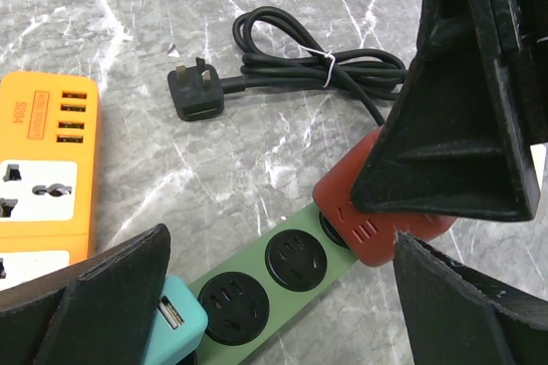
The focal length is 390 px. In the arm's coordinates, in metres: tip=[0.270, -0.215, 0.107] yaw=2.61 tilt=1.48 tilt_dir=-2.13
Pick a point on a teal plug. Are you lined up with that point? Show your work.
Teal plug: at (180, 325)
Where the gripper would land, going straight down: (241, 294)
Gap right in the image ≈ -0.030 m
Gap up in the image ≈ -0.030 m
Image right, in the arm's axes = (cos(yaw), sin(yaw)) = (cos(2.61), sin(2.61)) = (-0.862, 0.507)
Image up, in the arm's axes = (-sin(yaw), cos(yaw)) = (-0.507, -0.862)
Move = gap right · image right + gap up · image up = -0.030 · (-0.862, 0.507) + (-0.030) · (-0.507, -0.862) = (0.041, 0.011) m
Goal = tip + move = (0.270, -0.215) + (0.041, 0.011) = (0.311, -0.204) m
Distance to move = √(0.041² + 0.011²) = 0.042 m
Lined up (within 0.02 m)? 0.042 ≥ 0.02, so no
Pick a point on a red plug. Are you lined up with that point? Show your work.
Red plug: at (367, 233)
Where the gripper would land, going straight down: (241, 294)
Gap right in the image ≈ 0.055 m
Gap up in the image ≈ 0.027 m
Image right, in the arm's axes = (cos(yaw), sin(yaw)) = (cos(2.61), sin(2.61)) = (-0.862, 0.507)
Image up, in the arm's axes = (-sin(yaw), cos(yaw)) = (-0.507, -0.862)
Move = gap right · image right + gap up · image up = 0.055 · (-0.862, 0.507) + 0.027 · (-0.507, -0.862) = (-0.061, 0.005) m
Goal = tip + move = (0.270, -0.215) + (-0.061, 0.005) = (0.209, -0.210) m
Distance to move = √((-0.061)² + 0.005²) = 0.061 m
Lined up (within 0.02 m)? 0.061 ≥ 0.02, so no
